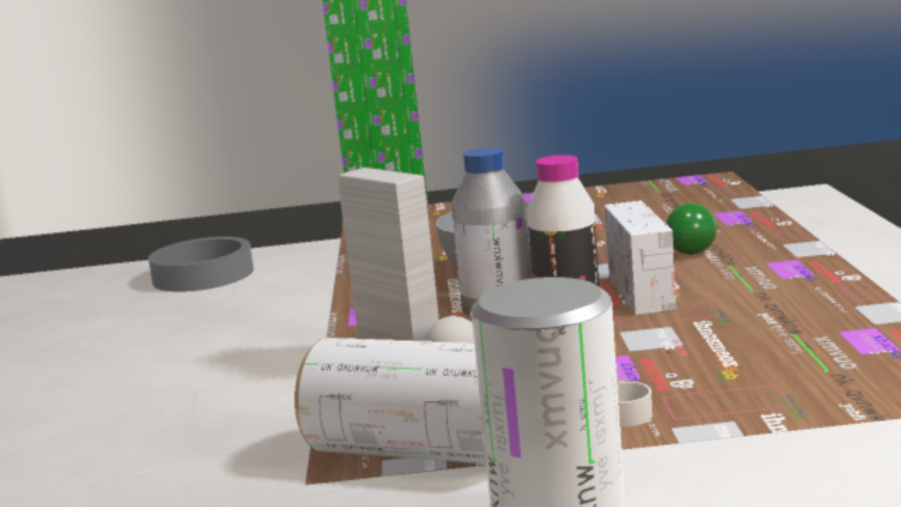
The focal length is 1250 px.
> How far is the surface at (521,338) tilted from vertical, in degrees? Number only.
0
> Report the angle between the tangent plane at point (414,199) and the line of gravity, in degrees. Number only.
0
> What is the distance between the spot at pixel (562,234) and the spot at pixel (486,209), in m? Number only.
0.060
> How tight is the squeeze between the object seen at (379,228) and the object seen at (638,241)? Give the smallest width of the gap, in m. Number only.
0.150
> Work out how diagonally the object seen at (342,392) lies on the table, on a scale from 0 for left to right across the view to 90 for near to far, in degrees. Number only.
21
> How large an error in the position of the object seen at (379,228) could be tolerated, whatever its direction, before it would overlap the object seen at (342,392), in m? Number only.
0.089
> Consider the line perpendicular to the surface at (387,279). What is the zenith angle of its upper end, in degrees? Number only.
90
